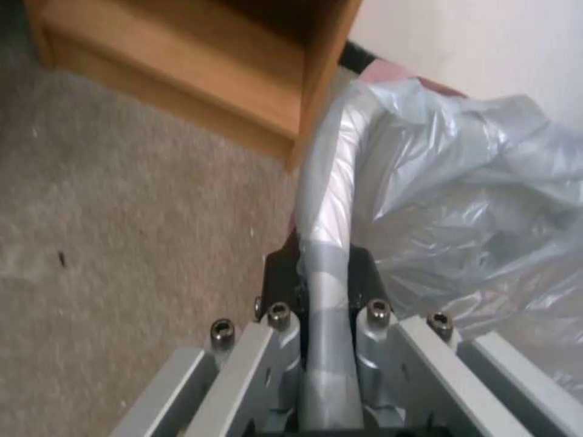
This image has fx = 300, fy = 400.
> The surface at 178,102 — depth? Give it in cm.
47.9cm
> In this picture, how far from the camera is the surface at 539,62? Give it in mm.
719mm
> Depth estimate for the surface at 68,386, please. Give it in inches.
12.4in
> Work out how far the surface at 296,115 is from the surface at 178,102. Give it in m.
0.196m
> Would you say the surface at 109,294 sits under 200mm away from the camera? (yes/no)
no
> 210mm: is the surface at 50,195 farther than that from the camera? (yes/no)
yes
